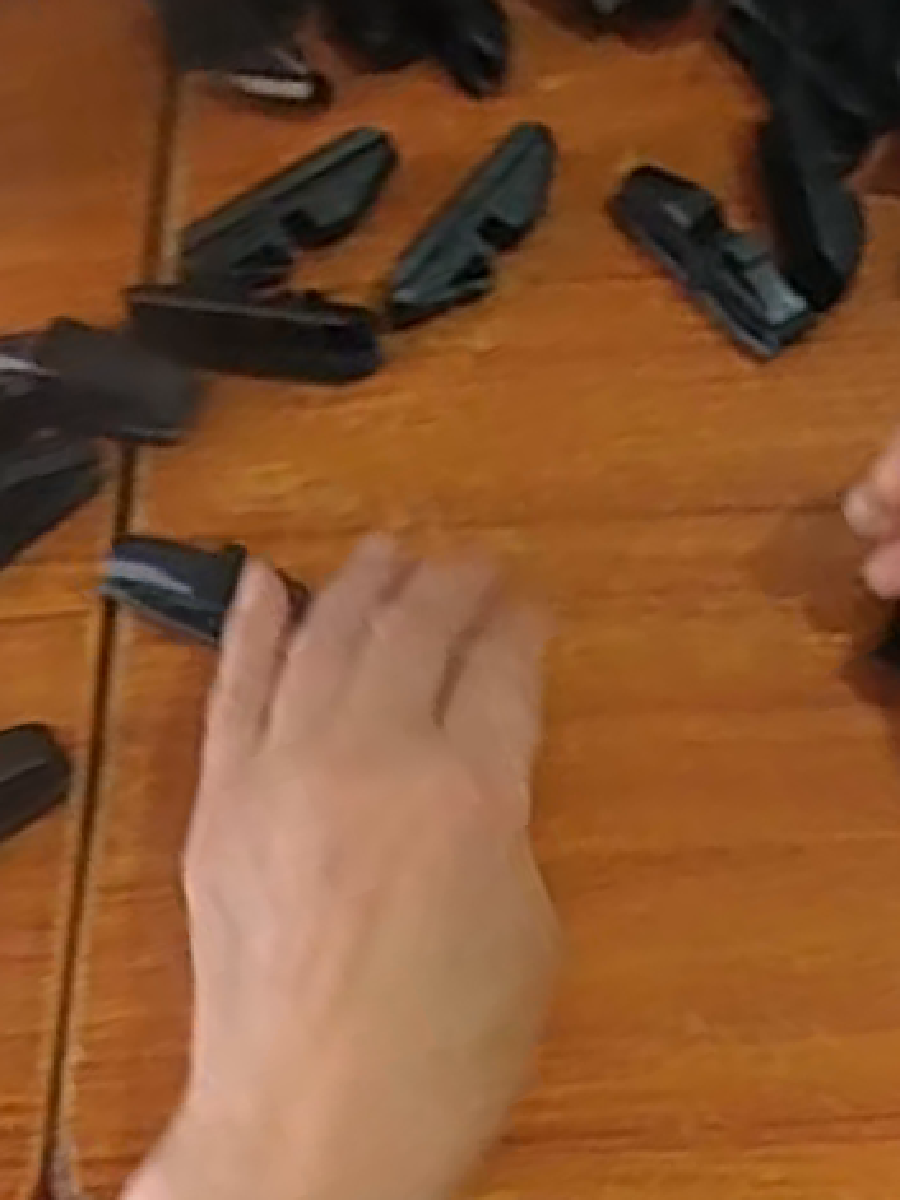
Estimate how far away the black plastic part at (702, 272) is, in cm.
43.5
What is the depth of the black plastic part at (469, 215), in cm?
44.3
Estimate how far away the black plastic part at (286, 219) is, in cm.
44.7
